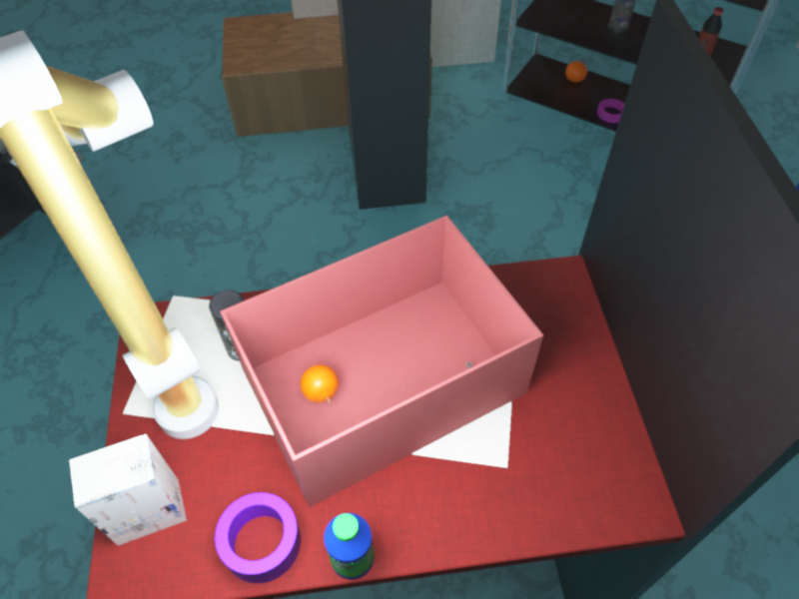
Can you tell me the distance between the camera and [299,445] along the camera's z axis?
1.06 metres

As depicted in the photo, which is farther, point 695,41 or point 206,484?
point 206,484

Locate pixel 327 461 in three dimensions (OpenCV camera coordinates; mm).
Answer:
(-96, 214, 923)

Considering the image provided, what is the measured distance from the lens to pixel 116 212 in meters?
2.45

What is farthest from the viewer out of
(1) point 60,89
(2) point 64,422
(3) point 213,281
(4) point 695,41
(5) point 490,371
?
(3) point 213,281

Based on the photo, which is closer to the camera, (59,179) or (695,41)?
(59,179)

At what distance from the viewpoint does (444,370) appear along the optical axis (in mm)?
1135

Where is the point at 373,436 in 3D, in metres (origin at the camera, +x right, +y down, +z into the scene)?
(-0.036, 0.184, 0.938)

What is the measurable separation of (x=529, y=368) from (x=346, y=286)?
31.2 cm

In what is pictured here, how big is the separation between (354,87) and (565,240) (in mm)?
868

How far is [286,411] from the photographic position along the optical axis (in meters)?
1.09

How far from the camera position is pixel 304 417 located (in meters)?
1.09

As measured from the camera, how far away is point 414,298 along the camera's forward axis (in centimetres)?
122.2

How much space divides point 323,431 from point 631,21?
2157mm

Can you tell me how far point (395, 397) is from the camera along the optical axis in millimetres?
1107

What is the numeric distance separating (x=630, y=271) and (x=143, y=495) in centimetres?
76.0

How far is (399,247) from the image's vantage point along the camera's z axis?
110.0 cm
